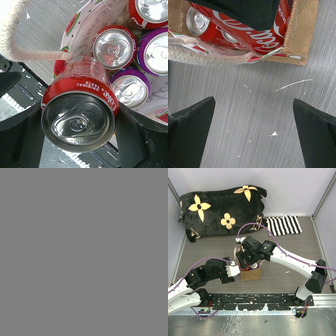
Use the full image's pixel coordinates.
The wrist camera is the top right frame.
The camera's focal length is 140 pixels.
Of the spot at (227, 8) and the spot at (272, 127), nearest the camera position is the spot at (227, 8).
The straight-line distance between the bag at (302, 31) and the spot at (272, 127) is 207 mm.
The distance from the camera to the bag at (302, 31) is 239 mm.
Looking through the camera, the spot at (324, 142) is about 82 mm away.
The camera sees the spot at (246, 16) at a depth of 85 mm.
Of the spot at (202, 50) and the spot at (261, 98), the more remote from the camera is the spot at (261, 98).
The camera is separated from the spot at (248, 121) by 333 mm.
